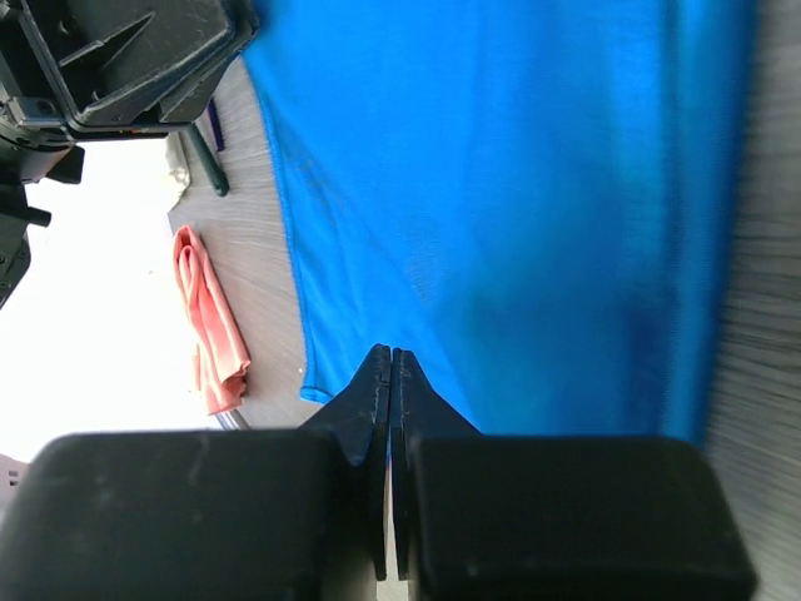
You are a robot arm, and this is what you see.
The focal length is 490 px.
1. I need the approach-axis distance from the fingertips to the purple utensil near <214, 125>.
About 0.265m along the axis.
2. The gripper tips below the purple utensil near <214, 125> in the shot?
Yes.
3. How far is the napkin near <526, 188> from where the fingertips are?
Roughly 0.063m.
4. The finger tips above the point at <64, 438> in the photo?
Yes.
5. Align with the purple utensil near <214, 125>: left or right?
Hmm, left.
